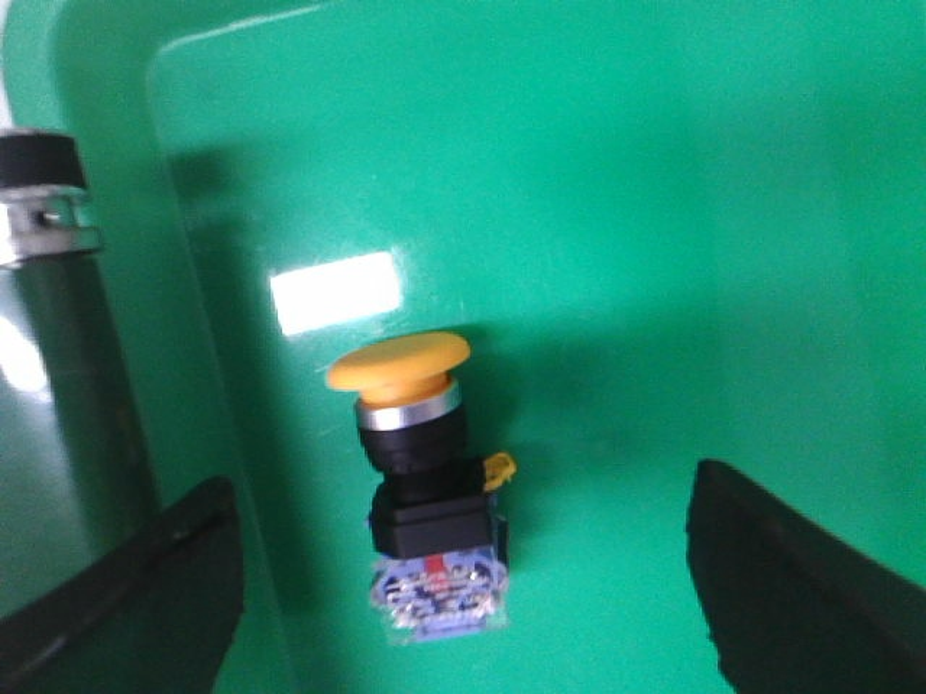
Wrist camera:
In this photo, with respect to the metal clamp near (52, 229), does the green bin near (608, 217) appear left or right?
(a) right
(b) left
a
Against the metal clamp near (52, 229), is the button near (417, 463) down or up in the picture?
(a) down
(b) up
a
if the gripper shifts left, is it moving away from the button near (417, 463)?
(a) Yes
(b) No
b
In the image, is the green bin near (608, 217) down or up with respect to the button near (417, 463)?
(a) down
(b) up
b
